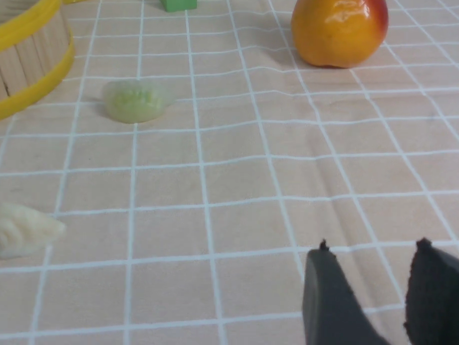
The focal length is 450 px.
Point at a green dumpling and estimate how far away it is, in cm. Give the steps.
Location: (135, 101)
Opposite edges: (103, 102), (172, 101)
Size in the image = √((172 - 103)² + (102 - 101)²) = 69 px
Physical size ≈ 5.7 cm
Depth = focal length · physical size / size in the image = 450 · 5.7 / 69 = 37.2 cm
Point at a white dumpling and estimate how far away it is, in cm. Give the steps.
Location: (10, 228)
Opposite edges: (9, 258), (22, 205)
Size in the image = √((22 - 9)² + (258 - 205)²) = 55 px
Physical size ≈ 3.3 cm
Depth = focal length · physical size / size in the image = 450 · 3.3 / 55 = 27.0 cm
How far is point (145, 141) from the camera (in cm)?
34.6
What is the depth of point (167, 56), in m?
0.43
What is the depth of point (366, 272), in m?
0.26
